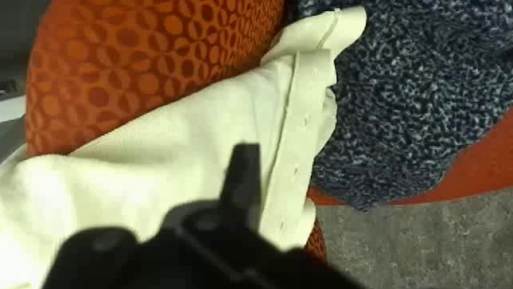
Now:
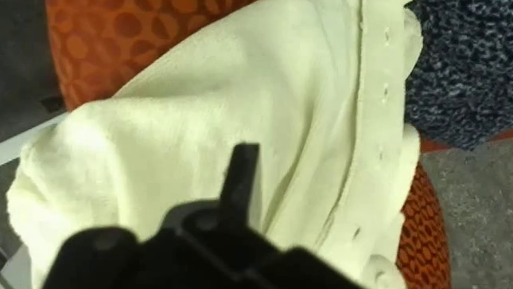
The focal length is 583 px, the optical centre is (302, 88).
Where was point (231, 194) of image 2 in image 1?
on the gripper
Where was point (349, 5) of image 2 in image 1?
[279, 90]
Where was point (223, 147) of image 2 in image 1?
[157, 207]
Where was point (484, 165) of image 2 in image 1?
[380, 218]
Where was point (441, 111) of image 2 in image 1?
[344, 174]
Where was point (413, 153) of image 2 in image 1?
[309, 225]
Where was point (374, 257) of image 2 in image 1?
out of view
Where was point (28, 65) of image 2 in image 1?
out of view
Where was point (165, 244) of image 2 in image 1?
on the gripper
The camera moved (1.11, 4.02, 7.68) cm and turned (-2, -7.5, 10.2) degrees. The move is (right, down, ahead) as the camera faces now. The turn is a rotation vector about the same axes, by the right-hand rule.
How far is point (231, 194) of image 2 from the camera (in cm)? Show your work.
Match in image 1: it moves with the camera, so can't triangulate
Depth by eye: about 12.9 cm
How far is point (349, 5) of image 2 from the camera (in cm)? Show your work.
Match in image 1: (279, 90)
Lens distortion: small
Corrected for the turn = (279, 90) rotated by (2, 7.5, -10.2) degrees = (354, 67)
Parallax in y = 67 - 5 = 62 px
Pixels from centre = 67 - 88 = -21 px
Depth = (focal length * move down - pixels from centre * move ahead) / parallax = (583 * 4.02 - (-21) * 7.68) / 62 = (2343.66 - (-161.28)) / 62 = 2504.94 / 62 = 40.4 cm
